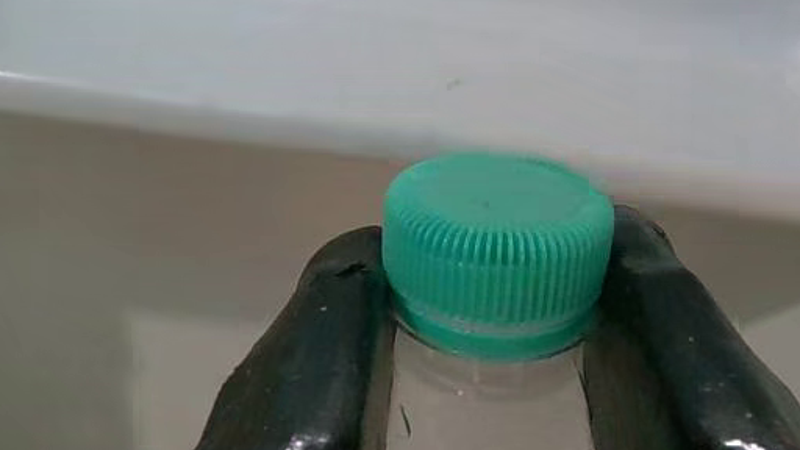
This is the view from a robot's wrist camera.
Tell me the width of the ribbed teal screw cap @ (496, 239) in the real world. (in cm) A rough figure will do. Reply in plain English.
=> From the image, the width of the ribbed teal screw cap @ (496, 239) is estimated at 3 cm.
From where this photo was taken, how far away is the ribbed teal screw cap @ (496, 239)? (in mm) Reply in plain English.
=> The depth of the ribbed teal screw cap @ (496, 239) is 71 mm.
